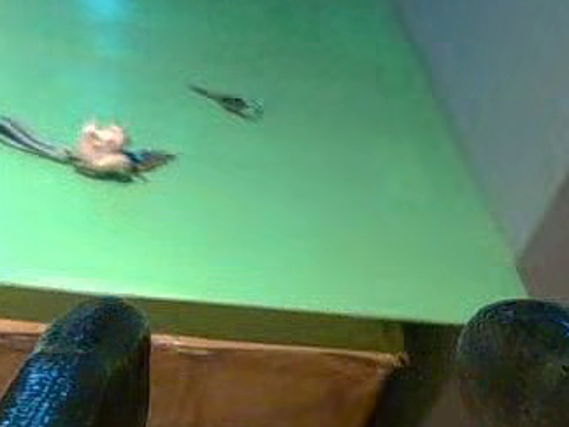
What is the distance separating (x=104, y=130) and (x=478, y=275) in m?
0.284

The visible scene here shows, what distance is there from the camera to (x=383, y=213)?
545mm

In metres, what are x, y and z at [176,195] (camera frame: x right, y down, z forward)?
(-0.077, -0.011, 0.510)

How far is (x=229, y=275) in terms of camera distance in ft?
1.524

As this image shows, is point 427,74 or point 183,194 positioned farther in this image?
point 427,74

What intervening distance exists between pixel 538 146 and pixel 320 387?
0.757 feet

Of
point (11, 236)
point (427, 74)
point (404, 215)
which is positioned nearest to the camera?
point (11, 236)

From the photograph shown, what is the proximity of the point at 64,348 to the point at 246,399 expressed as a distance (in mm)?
430

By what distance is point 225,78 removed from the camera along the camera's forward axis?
662mm

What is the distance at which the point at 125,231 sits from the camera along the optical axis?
1.540ft

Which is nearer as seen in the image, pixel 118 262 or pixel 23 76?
pixel 118 262

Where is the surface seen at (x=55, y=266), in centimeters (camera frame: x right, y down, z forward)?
(-14.0, 3.3, 42.9)

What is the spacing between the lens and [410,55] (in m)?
0.807

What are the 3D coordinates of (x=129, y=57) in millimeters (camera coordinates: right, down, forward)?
(-139, -138, 649)

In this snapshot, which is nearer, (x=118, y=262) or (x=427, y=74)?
(x=118, y=262)

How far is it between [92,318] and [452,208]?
0.507 meters

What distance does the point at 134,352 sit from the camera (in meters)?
0.086

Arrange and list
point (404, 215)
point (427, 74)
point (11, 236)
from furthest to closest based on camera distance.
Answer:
1. point (427, 74)
2. point (404, 215)
3. point (11, 236)

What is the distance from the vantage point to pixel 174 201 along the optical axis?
506mm

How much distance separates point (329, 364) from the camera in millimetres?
479

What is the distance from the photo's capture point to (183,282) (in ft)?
1.475

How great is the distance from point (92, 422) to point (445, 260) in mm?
466

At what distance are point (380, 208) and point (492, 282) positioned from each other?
0.101 meters
